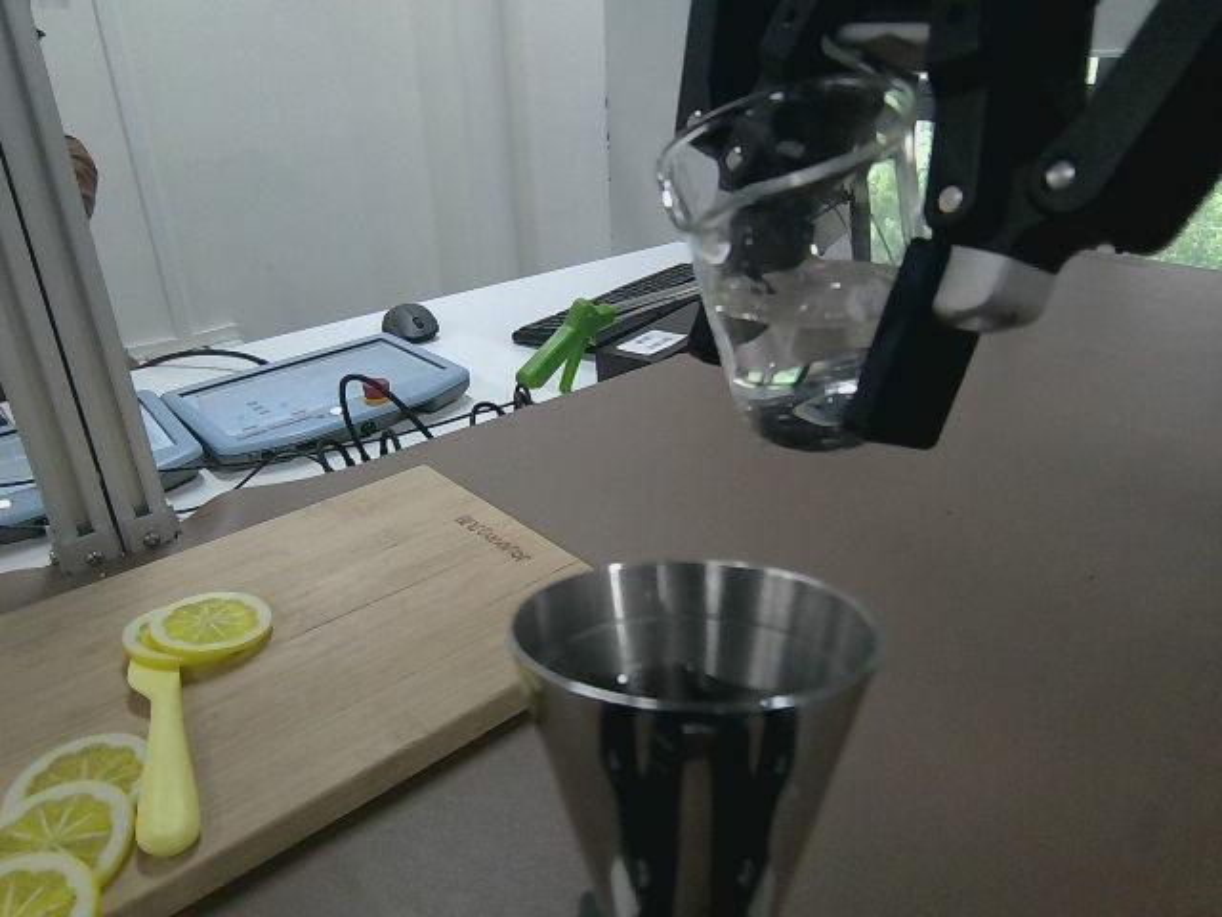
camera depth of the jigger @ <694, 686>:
22 cm
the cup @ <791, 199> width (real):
4 cm
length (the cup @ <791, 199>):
7 cm
